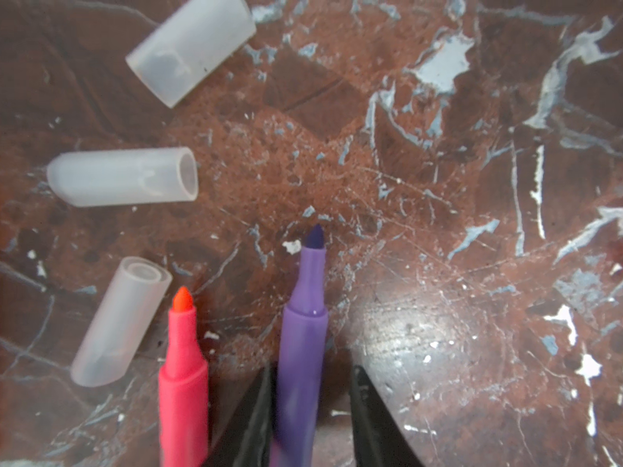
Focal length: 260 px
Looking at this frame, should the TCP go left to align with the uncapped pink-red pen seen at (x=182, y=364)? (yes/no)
Yes.

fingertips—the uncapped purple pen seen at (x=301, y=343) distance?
Approximately 2 cm.

